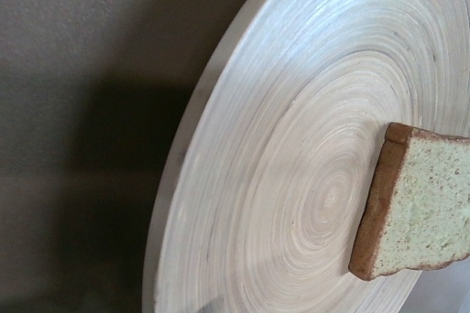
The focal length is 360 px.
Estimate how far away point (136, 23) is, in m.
0.118
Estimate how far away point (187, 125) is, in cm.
10.3
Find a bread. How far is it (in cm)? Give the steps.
Position in the image: (436, 210)
Opposite edges: (414, 269), (452, 136)
Size in the image = √((452 - 414)² + (269 - 136)²) = 138 px
Real size ≈ 10.7 cm
Distance from the camera = focal length · real size / size in the image = 360 · 10.7 / 138 = 27.9 cm
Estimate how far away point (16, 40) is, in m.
0.098
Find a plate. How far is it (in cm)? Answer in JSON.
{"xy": [274, 205], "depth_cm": 18.7}
